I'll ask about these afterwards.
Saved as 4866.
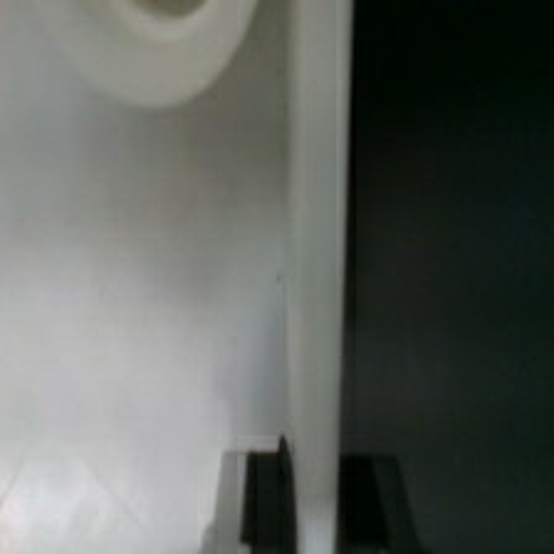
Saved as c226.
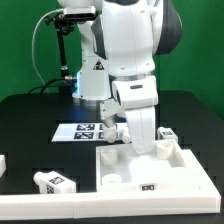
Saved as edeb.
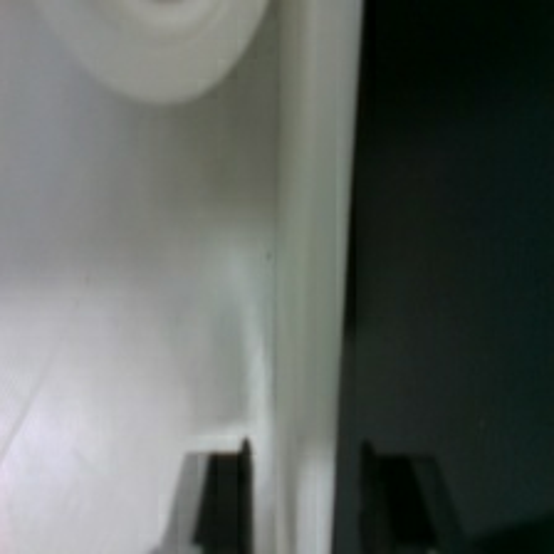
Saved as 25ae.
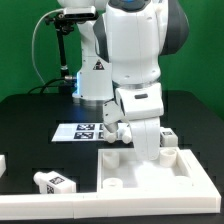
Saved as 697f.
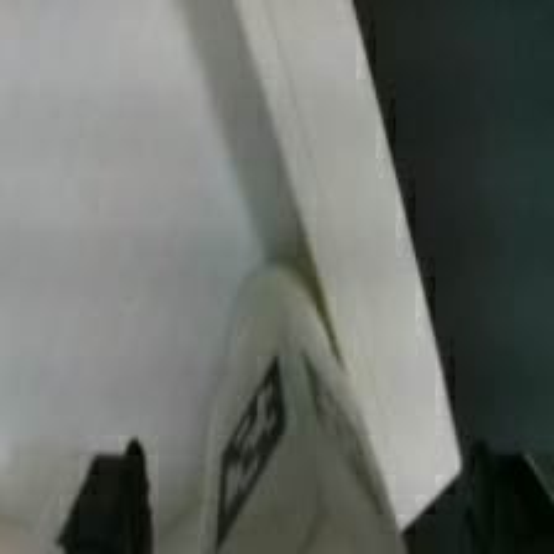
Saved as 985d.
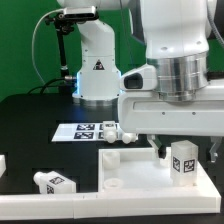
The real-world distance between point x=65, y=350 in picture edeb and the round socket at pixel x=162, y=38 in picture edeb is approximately 1.8 inches.
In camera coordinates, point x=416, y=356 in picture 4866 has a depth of 4.2 inches.
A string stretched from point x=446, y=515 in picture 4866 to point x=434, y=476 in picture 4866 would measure 0.4 inches.
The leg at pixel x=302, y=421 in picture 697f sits 2.9 inches from the camera.
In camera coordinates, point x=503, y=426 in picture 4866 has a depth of 4.5 inches.
